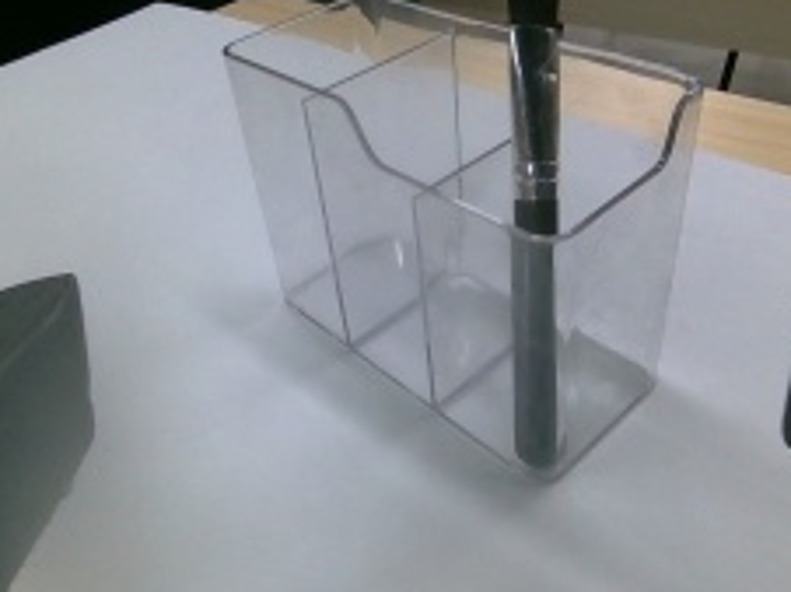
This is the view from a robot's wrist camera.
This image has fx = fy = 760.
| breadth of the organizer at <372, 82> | 13.1 centimetres |
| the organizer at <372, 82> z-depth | 22.1 centimetres |
